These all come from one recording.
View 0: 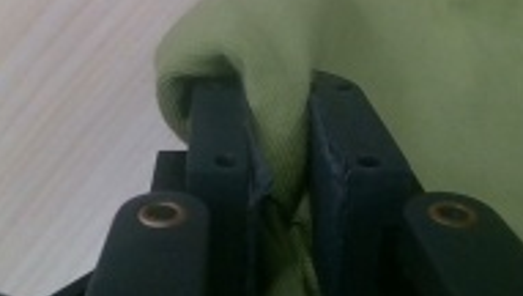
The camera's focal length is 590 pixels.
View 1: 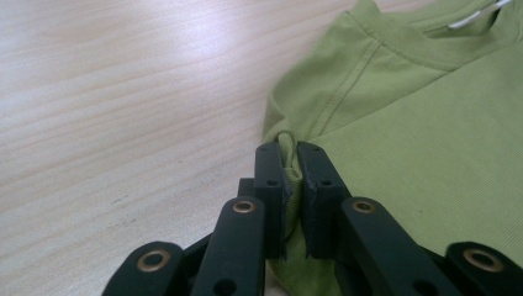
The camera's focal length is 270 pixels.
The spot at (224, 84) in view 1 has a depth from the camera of 144 mm.
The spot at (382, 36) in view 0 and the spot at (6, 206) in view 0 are 149 mm apart.
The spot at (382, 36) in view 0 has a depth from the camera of 198 mm.
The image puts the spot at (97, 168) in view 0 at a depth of 217 mm.
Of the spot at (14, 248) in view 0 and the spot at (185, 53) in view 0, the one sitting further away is the spot at (14, 248) in view 0.
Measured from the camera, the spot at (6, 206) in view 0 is 219 mm away.
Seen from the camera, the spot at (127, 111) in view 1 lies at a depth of 130 mm.
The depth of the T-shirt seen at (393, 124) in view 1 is 128 mm.
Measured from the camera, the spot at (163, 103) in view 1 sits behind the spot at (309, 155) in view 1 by 42 mm.
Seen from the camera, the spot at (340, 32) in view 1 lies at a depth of 165 mm.
